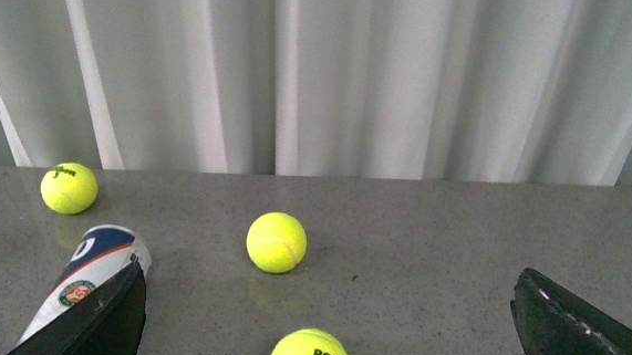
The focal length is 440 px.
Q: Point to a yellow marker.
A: not in frame
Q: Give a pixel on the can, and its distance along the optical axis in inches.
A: (86,273), 15.6 inches
